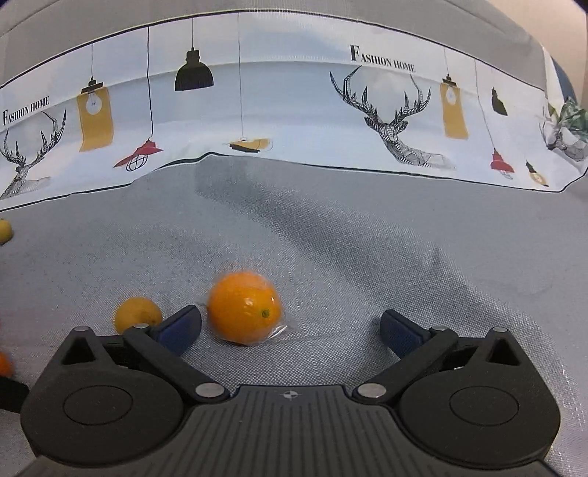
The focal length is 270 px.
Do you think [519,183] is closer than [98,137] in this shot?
No

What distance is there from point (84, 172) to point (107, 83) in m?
0.145

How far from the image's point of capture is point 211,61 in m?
0.307

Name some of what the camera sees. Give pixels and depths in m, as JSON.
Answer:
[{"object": "printed deer-and-lamp fabric", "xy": [294, 109], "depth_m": 0.360}, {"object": "plastic-wrapped orange", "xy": [244, 307], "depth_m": 0.121}]

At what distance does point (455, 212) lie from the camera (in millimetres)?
241

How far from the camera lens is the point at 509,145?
0.423m

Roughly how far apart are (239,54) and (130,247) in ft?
0.999

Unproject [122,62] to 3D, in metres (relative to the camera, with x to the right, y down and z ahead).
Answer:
(-0.248, -0.269, 0.275)

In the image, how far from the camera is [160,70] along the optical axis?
0.976ft

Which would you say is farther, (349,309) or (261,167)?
(261,167)

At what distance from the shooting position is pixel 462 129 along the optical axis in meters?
0.403

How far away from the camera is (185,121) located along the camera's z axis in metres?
0.340

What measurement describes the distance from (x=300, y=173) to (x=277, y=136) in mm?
102

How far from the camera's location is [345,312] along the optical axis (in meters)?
0.145

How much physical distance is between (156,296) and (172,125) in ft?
0.961

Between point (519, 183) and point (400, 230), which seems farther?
point (519, 183)

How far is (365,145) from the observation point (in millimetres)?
352

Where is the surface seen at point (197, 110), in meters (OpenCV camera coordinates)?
(-0.133, -0.191, 0.337)
